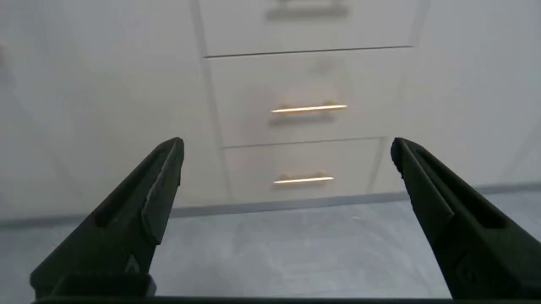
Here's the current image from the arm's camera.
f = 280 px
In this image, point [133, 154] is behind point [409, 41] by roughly 12.4 cm.
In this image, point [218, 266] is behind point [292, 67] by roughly 19.6 cm.
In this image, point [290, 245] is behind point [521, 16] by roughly 27.5 cm.
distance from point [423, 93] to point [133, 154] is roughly 69.0 cm
